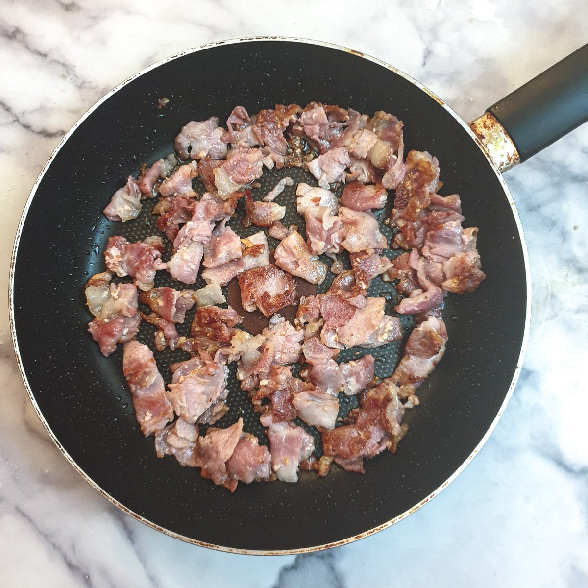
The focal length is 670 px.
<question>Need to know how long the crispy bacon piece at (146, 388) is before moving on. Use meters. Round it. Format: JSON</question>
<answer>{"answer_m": 0.05}</answer>
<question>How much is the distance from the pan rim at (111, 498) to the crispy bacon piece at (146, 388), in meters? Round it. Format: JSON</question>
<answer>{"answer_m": 0.06}</answer>
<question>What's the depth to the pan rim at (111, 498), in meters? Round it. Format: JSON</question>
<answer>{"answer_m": 0.34}</answer>
